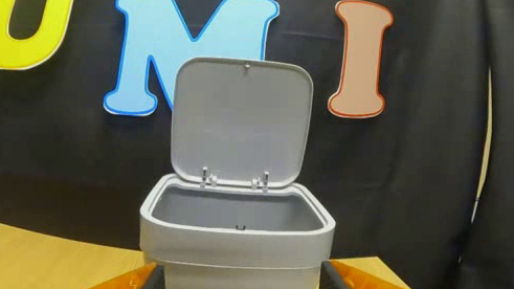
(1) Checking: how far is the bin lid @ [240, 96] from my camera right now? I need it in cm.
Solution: ~45.2 centimetres
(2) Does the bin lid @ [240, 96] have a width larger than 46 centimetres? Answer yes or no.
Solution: no
